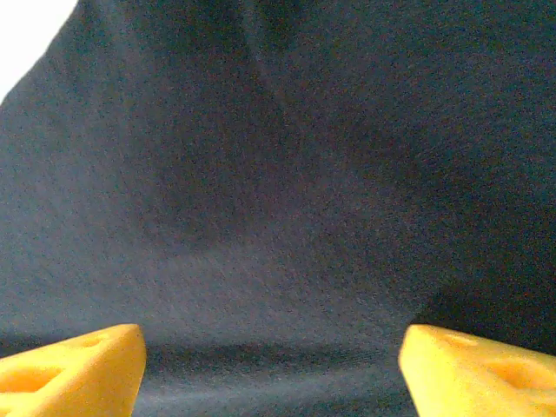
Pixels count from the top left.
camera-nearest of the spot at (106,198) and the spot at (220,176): The spot at (220,176).
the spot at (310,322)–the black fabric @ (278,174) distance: 1.8 inches.
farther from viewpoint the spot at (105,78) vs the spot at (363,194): The spot at (105,78).
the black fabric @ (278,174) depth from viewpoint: 3.9 inches.
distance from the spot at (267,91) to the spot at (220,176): 1.1 inches.
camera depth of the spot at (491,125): 3.0 inches.
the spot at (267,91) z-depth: 3.7 inches.
